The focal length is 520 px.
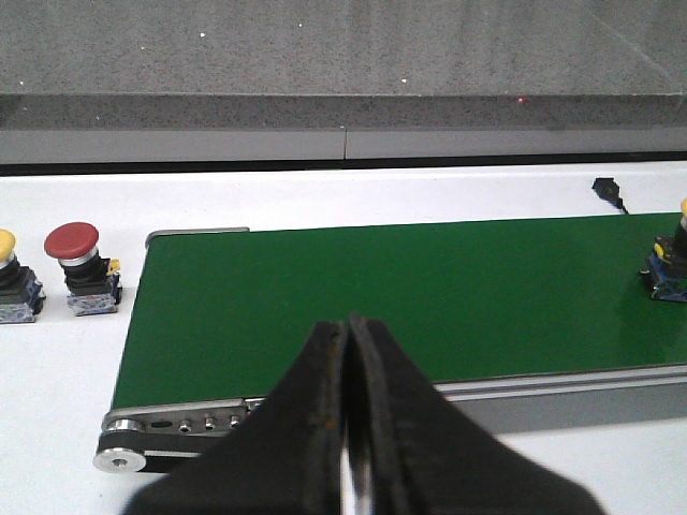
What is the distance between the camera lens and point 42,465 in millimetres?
347

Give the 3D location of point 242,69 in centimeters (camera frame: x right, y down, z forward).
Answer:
(-11.2, -18.0, 57.9)

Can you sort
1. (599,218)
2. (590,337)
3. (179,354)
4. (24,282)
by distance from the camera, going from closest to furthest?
(179,354) < (590,337) < (24,282) < (599,218)

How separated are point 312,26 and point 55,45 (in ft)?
0.99

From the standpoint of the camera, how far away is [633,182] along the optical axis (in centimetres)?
61.6

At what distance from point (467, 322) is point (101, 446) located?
0.23m

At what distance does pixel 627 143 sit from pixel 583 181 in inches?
3.27

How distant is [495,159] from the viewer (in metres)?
0.63

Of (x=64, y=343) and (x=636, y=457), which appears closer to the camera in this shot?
(x=636, y=457)

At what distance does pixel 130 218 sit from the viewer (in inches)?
21.00

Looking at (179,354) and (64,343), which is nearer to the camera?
(179,354)

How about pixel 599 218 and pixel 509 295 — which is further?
pixel 599 218

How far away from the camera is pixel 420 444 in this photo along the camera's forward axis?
6.6 cm

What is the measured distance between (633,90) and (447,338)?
0.41 m

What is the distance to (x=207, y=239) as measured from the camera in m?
0.41

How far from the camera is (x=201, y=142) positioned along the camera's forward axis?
22.71 inches

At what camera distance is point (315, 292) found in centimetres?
37.8

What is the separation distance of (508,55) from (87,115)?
1.572 ft

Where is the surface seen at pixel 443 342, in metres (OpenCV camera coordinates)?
(0.066, 0.072, 0.350)

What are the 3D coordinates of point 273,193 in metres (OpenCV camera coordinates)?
(-0.078, -0.044, 0.573)

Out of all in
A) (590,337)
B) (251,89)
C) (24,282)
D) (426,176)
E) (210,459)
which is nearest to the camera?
(210,459)

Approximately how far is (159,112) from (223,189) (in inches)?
3.99

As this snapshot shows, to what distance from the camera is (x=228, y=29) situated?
26.04 inches
